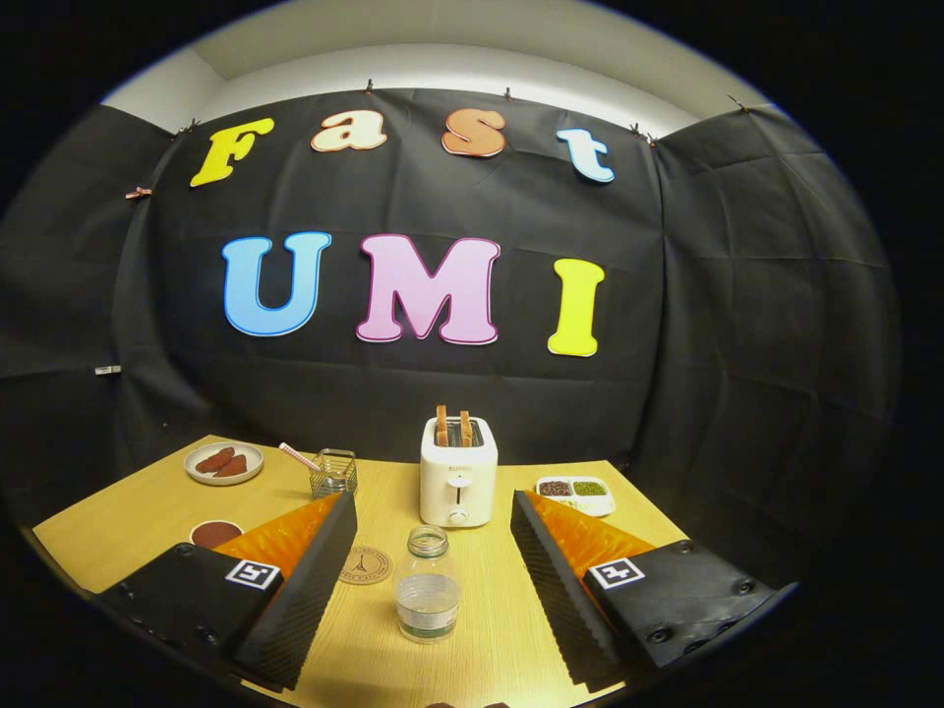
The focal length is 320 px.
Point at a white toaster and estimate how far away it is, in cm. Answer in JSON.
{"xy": [456, 468], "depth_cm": 45.2}
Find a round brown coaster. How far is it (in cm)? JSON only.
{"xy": [369, 566], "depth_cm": 36.3}
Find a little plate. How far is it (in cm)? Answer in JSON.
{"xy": [211, 448], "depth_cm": 65.3}
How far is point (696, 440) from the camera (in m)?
0.675
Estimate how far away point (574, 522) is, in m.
0.104
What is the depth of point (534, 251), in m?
0.765
